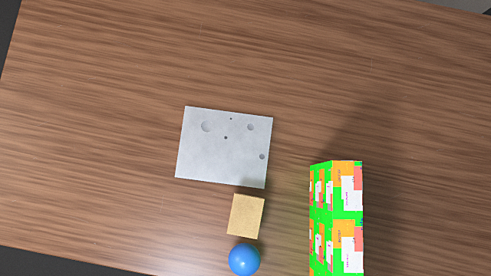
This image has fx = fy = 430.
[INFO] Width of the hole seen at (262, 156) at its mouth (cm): 1.1
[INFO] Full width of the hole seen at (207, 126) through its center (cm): 2.2
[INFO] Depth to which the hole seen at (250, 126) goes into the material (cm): 0.6
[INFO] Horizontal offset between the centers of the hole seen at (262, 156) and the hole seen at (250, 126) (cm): 5.8
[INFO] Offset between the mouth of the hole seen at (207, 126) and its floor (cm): 0.4
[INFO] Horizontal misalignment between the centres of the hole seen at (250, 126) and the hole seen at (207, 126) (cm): 8.0
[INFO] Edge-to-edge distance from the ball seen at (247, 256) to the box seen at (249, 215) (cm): 1.4
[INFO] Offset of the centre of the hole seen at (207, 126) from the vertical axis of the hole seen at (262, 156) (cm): 11.5
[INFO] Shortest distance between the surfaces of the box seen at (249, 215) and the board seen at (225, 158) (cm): 1.3
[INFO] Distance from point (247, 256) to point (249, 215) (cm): 6.9
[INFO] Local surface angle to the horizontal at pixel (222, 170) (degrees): 0
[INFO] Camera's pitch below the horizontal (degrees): 84
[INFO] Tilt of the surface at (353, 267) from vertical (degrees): 90
